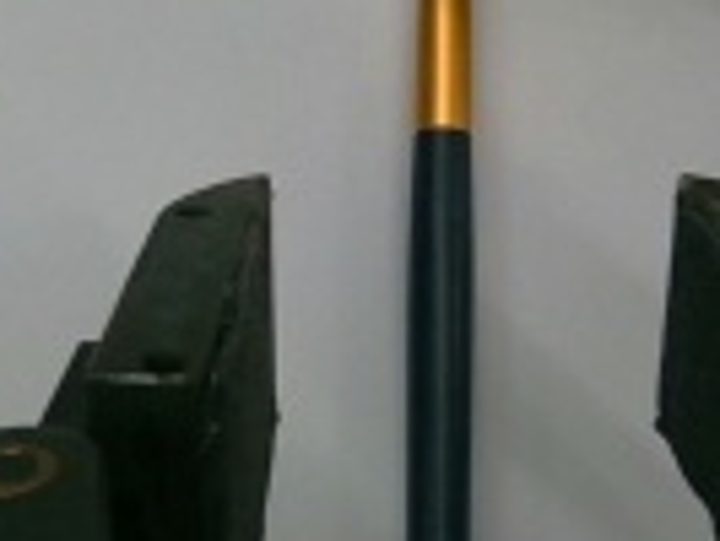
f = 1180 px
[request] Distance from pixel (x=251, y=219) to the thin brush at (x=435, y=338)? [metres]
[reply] 0.049 meters.
